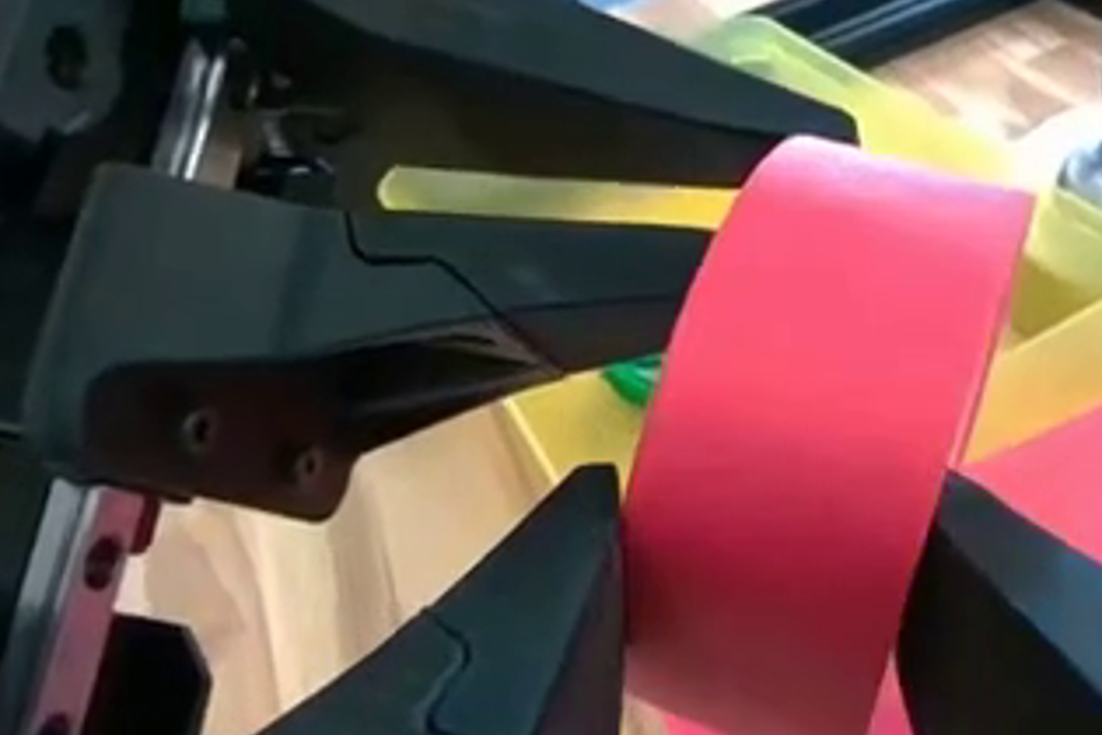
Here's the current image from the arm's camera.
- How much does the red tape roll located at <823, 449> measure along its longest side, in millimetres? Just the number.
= 51
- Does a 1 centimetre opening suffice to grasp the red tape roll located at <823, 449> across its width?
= No.
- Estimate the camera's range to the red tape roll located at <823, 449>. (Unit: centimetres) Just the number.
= 8.6
